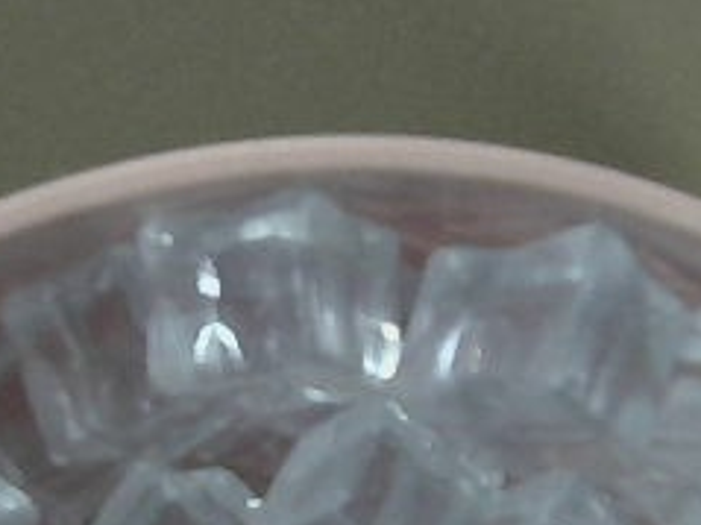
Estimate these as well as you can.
* **width across the ice at column 280, row 288:** 2.9 cm
* **camera range to the ice at column 280, row 288:** 15.2 cm
